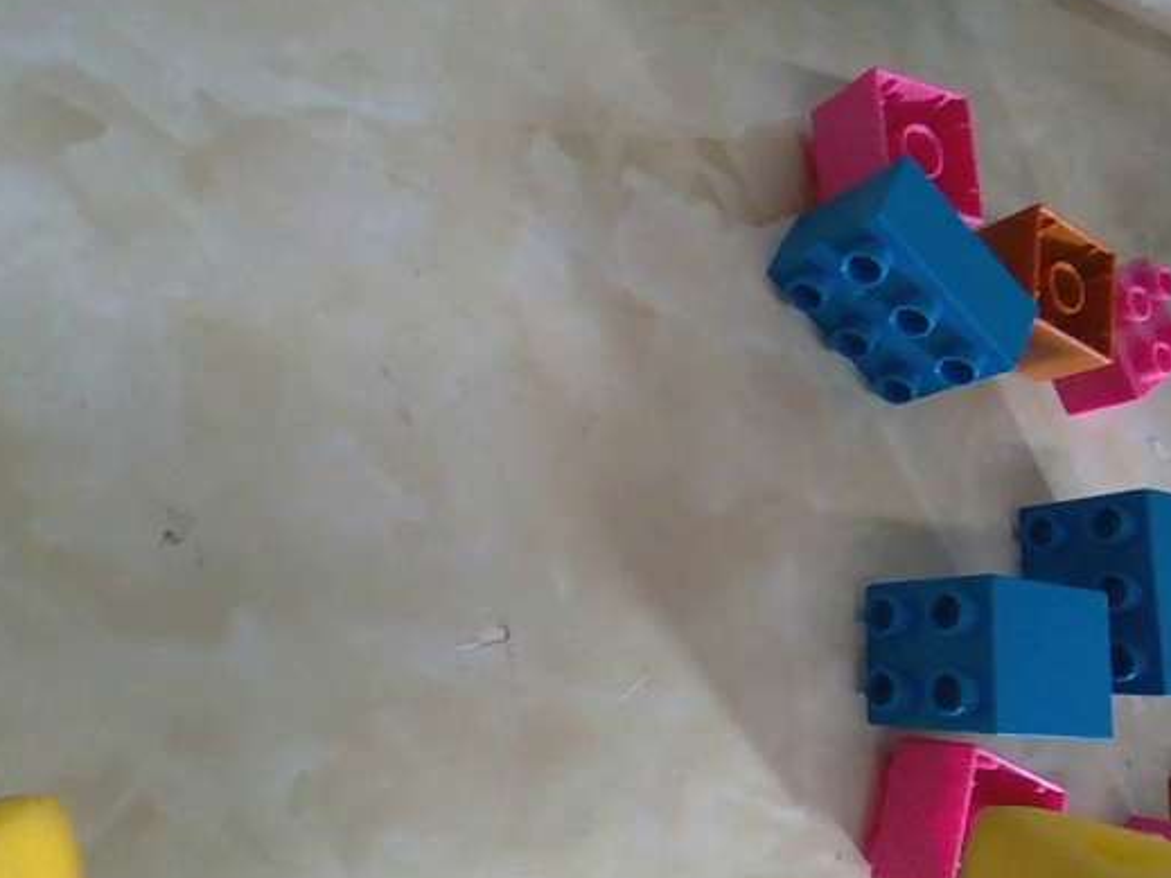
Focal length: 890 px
(1) Which direction should the pink brick at (885, 116) be nudged, right or left, to bring it sideways toward the magenta brick at (1156, 341) in the picture?
Solution: Right
(2) A point one quarter of the way from the magenta brick at (1156, 341) toward the pink brick at (885, 116) lies on which side of the magenta brick at (1156, 341), left or right?
Solution: Left
(3) If the blue lego at (885, 269) must end up exactly halfway across the photo, which way does it travel, right or left?
Solution: Left
